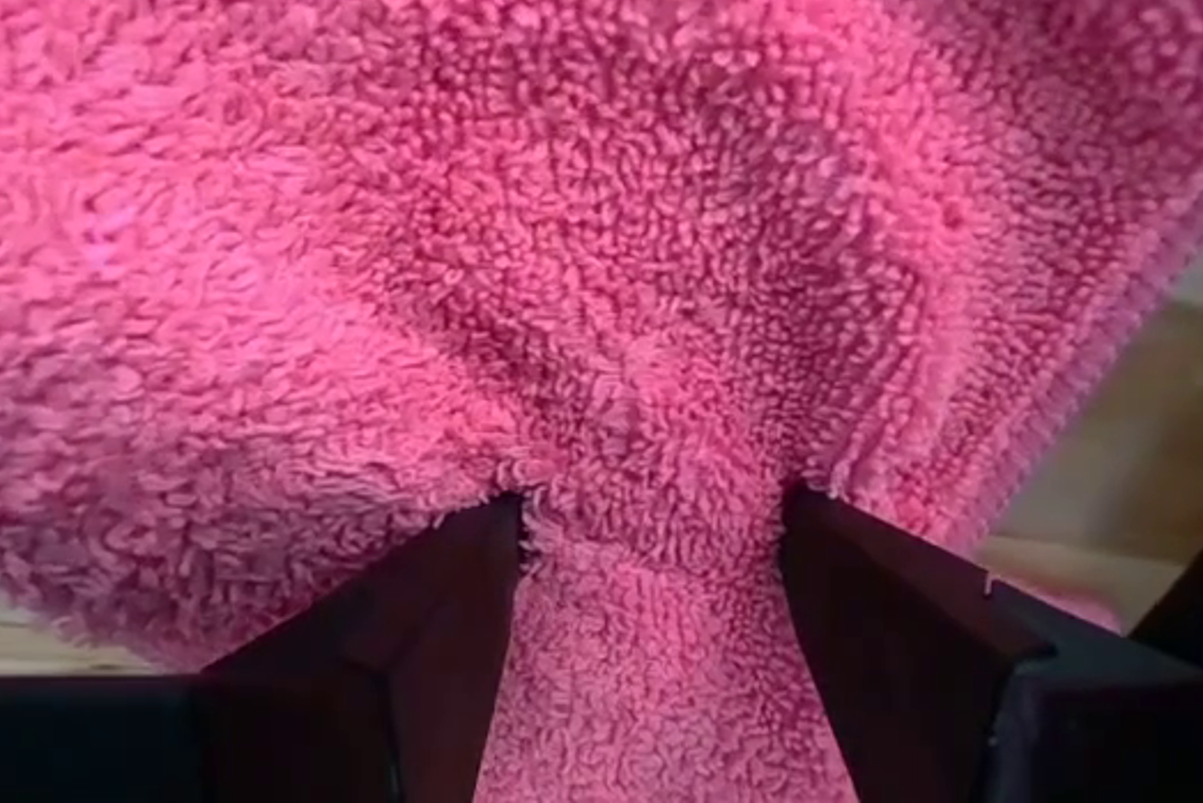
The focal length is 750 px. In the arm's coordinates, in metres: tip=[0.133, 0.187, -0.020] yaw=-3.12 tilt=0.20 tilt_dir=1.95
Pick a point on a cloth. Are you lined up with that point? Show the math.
Cloth: at (649, 551)
Spot straight below the gripper: (654, 514)
Offset right in the picture ≈ -0.001 m
Offset up in the picture ≈ -0.002 m
Picture right, in the arm's axes = (cos(yaw), sin(yaw)) = (cos(-3.12), sin(-3.12)) = (-1.000, -0.022)
Picture up, in the arm's axes = (-sin(yaw), cos(yaw)) = (0.022, -1.000)
Move = offset right * picture right + offset up * picture up = -0.001 * (-1.000, -0.022) + (-0.002) * (0.022, -1.000) = (0.001, 0.002) m
Goal = tip + move = (0.133, 0.187) + (0.001, 0.002) = (0.134, 0.189) m
Distance to move = sqrt(0.001^2 + 0.002^2) = 0.002 m
Lined up (within 0.02 m)? 0.002 < 0.02, so yes
